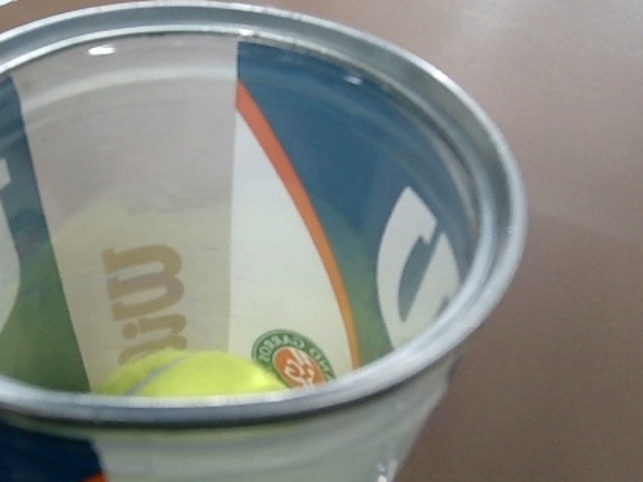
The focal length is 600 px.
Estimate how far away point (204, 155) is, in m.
0.143
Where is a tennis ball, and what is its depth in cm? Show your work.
Location: (172, 373)
Edges: (115, 373), (271, 373)
Size in the image = 271 - 115 = 156 px
Physical size ≈ 4.5 cm
Distance from the camera = focal length · physical size / size in the image = 600 · 4.5 / 156 = 17.3 cm
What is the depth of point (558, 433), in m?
0.282
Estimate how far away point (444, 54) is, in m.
0.552
